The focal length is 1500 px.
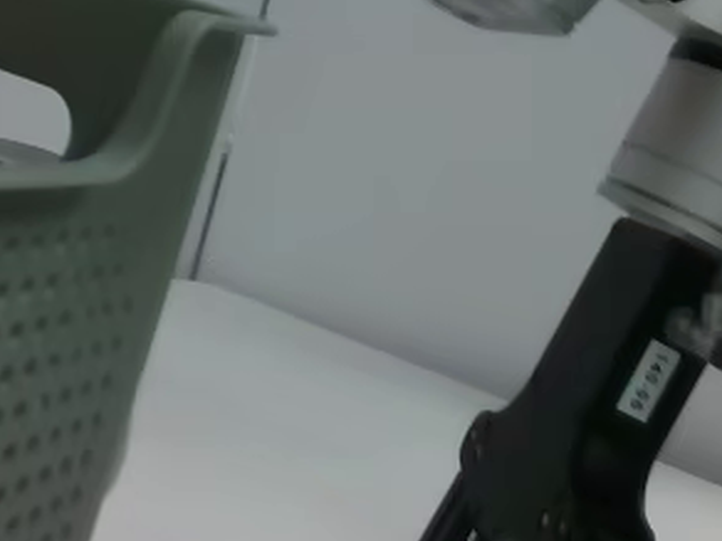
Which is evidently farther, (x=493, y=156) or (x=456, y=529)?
(x=493, y=156)

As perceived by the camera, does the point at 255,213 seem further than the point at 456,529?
Yes

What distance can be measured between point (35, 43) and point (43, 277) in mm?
138

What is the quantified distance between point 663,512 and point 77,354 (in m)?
0.47

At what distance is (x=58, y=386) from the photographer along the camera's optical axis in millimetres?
349

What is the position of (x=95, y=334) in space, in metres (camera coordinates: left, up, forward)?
(0.064, -0.015, 0.359)

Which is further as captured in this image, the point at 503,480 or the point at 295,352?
the point at 295,352

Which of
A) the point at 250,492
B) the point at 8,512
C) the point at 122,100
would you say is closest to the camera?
the point at 8,512

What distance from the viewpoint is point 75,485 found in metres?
0.38

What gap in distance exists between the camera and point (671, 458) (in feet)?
2.91

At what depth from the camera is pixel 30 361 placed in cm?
33.6

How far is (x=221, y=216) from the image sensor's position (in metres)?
0.96

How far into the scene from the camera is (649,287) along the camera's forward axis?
1.293 feet

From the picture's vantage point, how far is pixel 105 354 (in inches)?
14.49

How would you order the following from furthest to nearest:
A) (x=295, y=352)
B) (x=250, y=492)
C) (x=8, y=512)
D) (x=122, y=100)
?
1. (x=295, y=352)
2. (x=250, y=492)
3. (x=122, y=100)
4. (x=8, y=512)

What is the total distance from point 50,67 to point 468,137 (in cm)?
48.9

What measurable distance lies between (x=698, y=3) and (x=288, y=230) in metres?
0.57

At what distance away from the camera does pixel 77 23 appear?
434 millimetres

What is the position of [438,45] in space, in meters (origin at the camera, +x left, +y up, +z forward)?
(-0.047, 0.136, 0.903)

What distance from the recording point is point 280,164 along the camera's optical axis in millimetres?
944

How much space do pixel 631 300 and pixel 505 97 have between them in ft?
1.67

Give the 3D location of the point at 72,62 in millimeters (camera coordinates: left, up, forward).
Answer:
(84, 61, 435)

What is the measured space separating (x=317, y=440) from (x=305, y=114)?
0.28m
